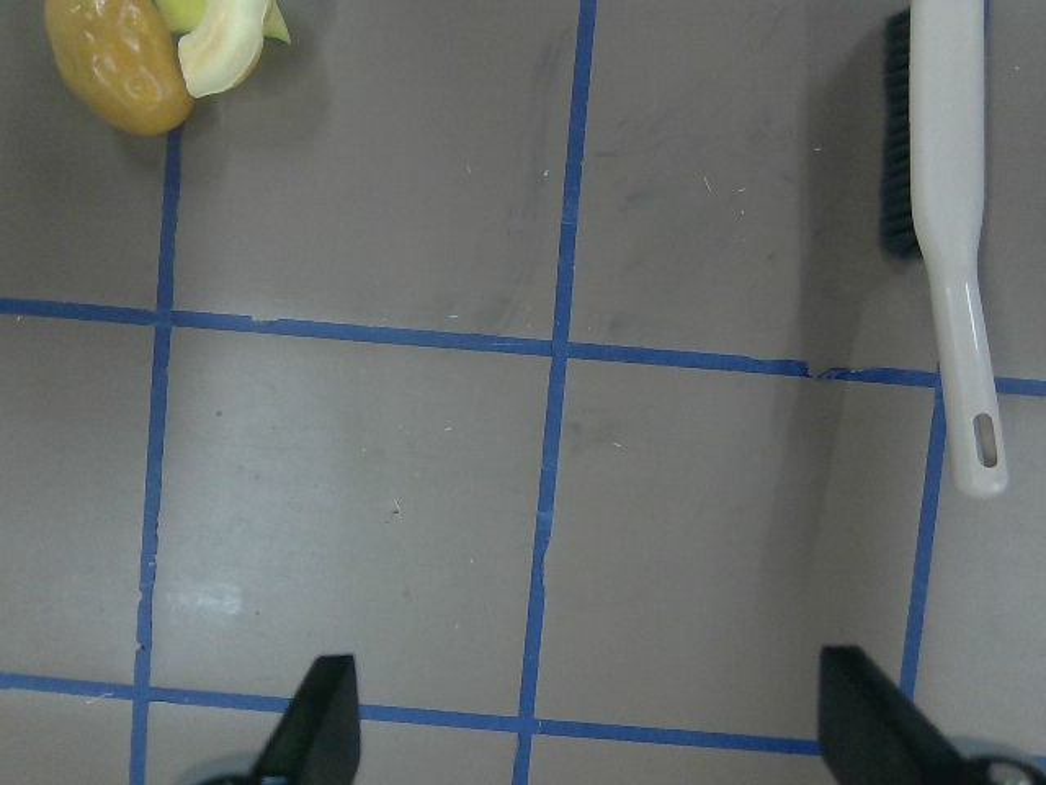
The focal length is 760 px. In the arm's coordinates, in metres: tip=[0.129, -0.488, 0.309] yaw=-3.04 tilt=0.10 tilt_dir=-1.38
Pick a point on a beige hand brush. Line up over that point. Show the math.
Beige hand brush: pixel (950, 213)
Going straight down, the gripper lands at: (552, 487)
Offset right in the picture ≈ 0.217 m
Offset up in the picture ≈ 0.153 m
Picture right, in the arm's axes = (cos(yaw), sin(yaw)) = (cos(-3.04), sin(-3.04)) = (-0.995, -0.101)
Picture up, in the arm's axes = (-sin(yaw), cos(yaw)) = (0.101, -0.995)
Move = offset right × picture right + offset up × picture up = 0.217 × (-0.995, -0.101) + 0.153 × (0.101, -0.995) = (-0.200, -0.174) m
New position = tip + move = (0.129, -0.488) + (-0.200, -0.174) = (-0.071, -0.662) m
Distance to move = √((-0.200)² + (-0.174)²) = 0.265 m
Lined up before moving (within 0.02 m)? 0.265 ≥ 0.02, so no
